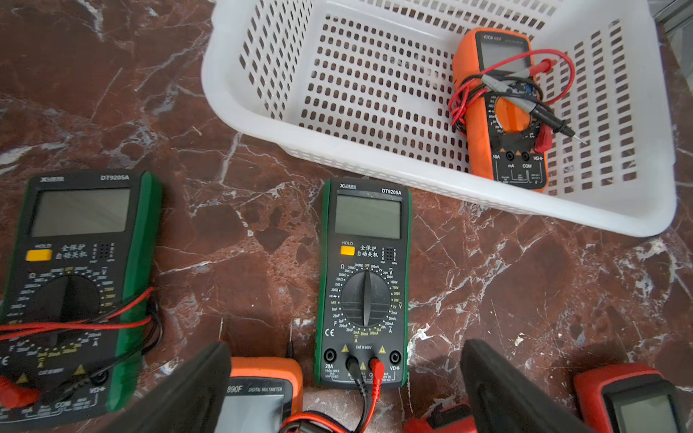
How far does the green-edged black multimeter at (365,281) sit from pixel (59,23)? Answer in a sentence.
Answer:
The distance separating pixel (59,23) and the green-edged black multimeter at (365,281) is roughly 38.8 cm.
Pixel (382,264) closer than pixel (338,33)? (yes/no)
Answer:
Yes.
ok so pixel (581,88) and the green-edged black multimeter at (365,281), which one is further away from the camera in this shot
Answer in a sentence.
Answer:
From the camera's viewpoint, the farther of pixel (581,88) and the green-edged black multimeter at (365,281) is pixel (581,88).
